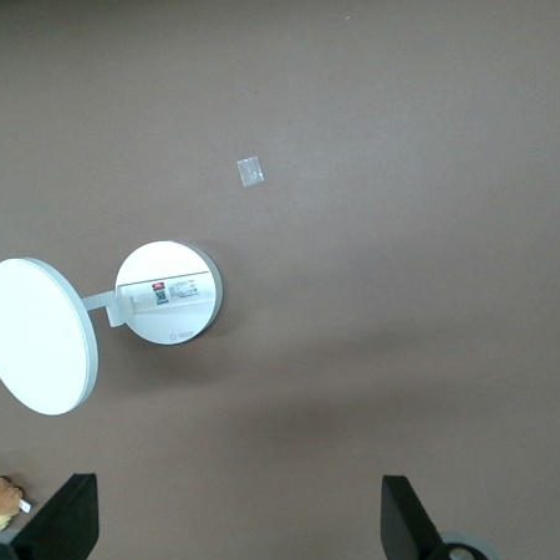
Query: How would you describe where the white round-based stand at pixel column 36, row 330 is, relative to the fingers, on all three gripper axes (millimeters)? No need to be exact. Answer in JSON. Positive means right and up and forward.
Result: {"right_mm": -155, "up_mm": 28, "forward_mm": 177}
